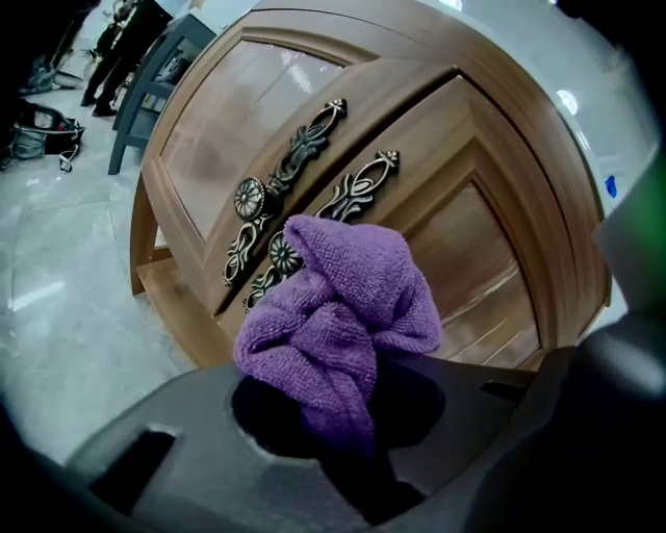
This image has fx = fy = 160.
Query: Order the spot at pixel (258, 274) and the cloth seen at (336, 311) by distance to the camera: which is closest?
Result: the cloth seen at (336, 311)
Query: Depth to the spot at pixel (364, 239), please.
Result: 7.2 centimeters
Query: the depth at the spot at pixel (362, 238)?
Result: 7.2 centimeters
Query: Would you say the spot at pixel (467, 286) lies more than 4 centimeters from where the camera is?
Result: yep
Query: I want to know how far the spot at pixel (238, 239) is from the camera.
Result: 9.4 centimeters
